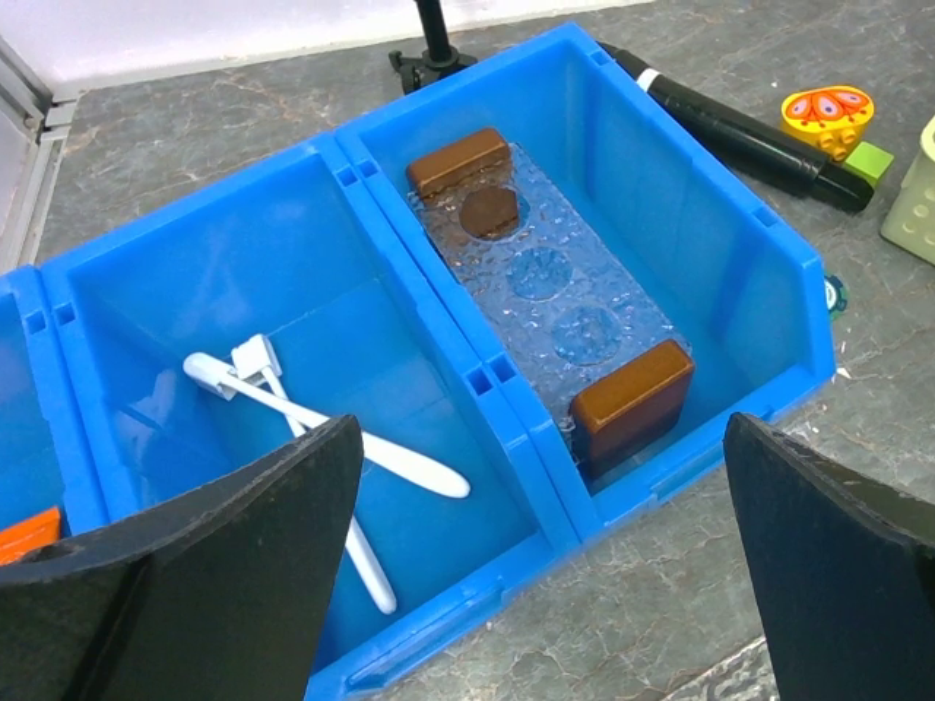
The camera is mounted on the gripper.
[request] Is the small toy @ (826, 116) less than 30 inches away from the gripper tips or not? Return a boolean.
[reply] true
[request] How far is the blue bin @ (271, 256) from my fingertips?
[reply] 10.4 inches
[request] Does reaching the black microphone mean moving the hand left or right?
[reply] right
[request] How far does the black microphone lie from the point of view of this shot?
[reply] 16.6 inches
